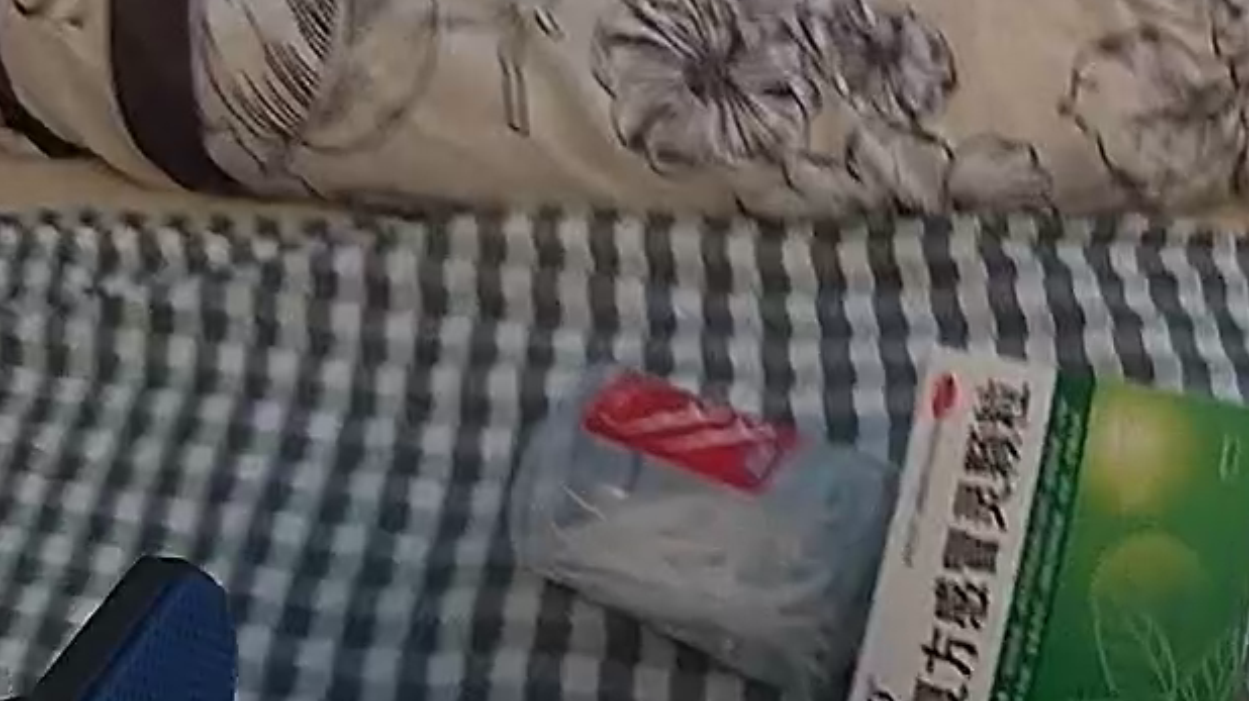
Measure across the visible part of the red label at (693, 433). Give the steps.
Real size ~ 4.9 cm
Edges: (594, 397), (776, 464)
Size in the image = sqrt((776 - 594)**2 + (464 - 397)**2) = 194 px
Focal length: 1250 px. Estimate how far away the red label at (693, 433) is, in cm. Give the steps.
Distance = focal length * real size / size in the image = 1250 * 4.9 / 194 = 31.6 cm
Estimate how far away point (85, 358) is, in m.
0.383
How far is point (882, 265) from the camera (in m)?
0.416
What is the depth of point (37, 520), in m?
0.340
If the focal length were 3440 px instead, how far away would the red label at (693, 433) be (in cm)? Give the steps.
Distance = focal length * real size / size in the image = 3440 * 4.9 / 194 = 86.9 cm
